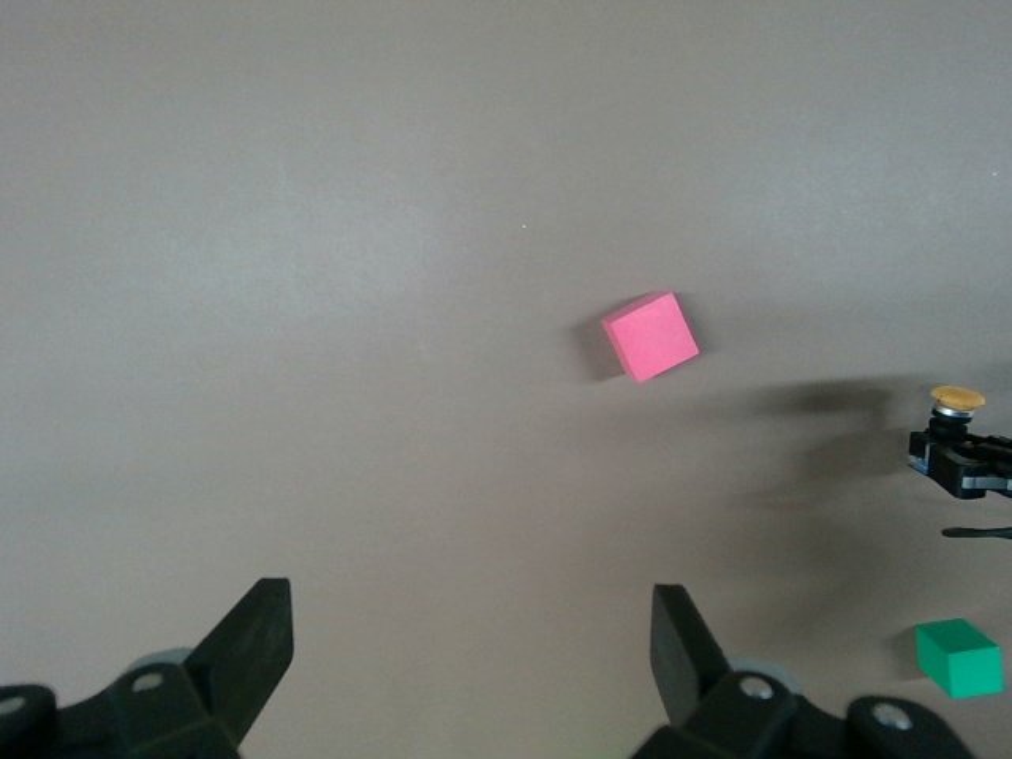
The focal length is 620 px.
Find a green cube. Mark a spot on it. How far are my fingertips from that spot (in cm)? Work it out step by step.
Where the fingertips would meet: pixel (472, 617), depth ≈ 16.4 cm
Green cube: pixel (957, 655), depth ≈ 58.4 cm
Forward = object depth - fingertip depth = 58.4 - 16.4 = 42.0 cm
Right of the fingertips ≈ 43.9 cm
Down from the fingertips ≈ 19.6 cm
Distance = √(forward² + right² + down²) = √(42.0² + 43.9² + 19.6²) = 63.8 cm
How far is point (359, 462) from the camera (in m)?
0.61
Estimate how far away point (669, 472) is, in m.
0.61
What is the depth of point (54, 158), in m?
0.57
